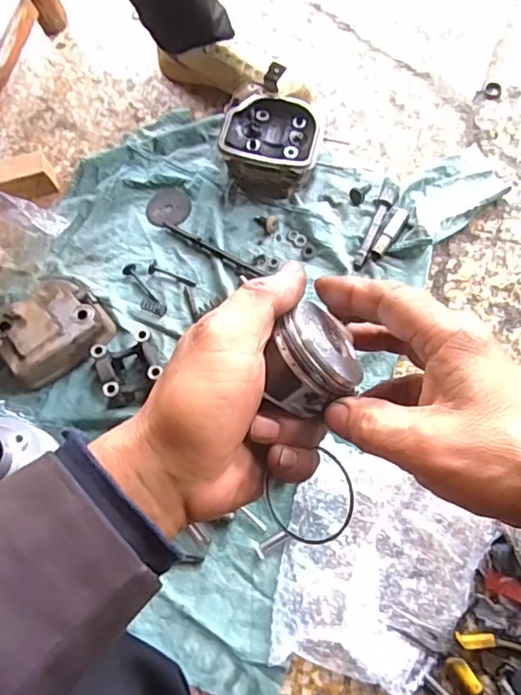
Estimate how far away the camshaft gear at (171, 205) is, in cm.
79.2
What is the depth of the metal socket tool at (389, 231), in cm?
75.2
